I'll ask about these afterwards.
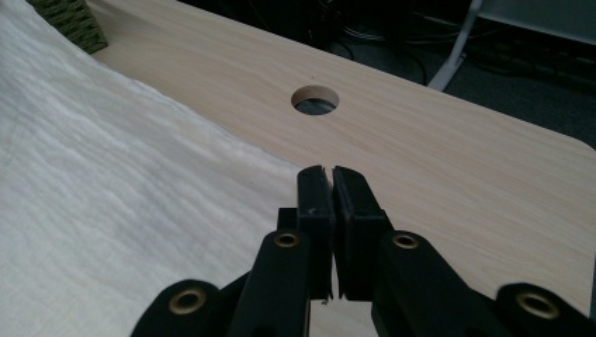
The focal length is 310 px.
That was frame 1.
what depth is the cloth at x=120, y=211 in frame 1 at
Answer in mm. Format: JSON {"result_mm": 236}
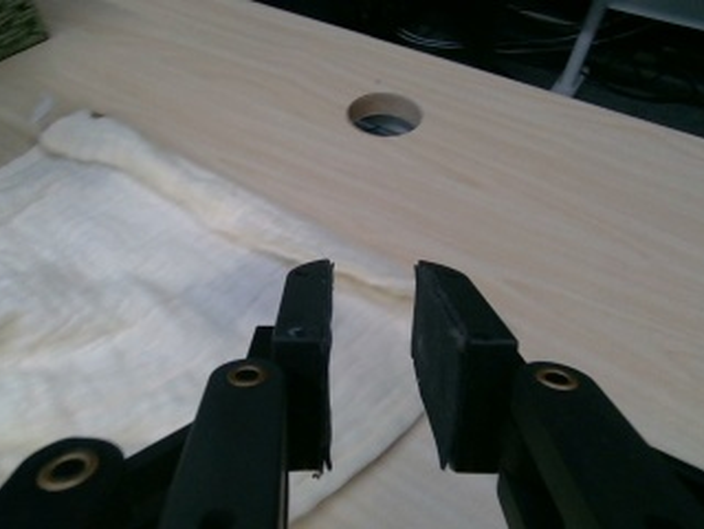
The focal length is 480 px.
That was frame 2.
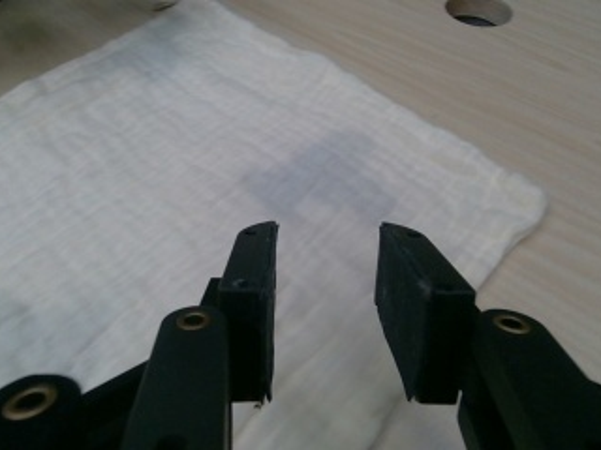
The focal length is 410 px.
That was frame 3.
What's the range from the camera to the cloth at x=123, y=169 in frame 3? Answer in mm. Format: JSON {"result_mm": 217}
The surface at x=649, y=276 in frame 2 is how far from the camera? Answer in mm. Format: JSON {"result_mm": 241}
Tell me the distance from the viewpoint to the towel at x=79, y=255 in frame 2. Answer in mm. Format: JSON {"result_mm": 240}
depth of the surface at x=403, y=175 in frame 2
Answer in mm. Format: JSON {"result_mm": 283}
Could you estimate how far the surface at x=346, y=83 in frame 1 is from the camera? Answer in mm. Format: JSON {"result_mm": 334}
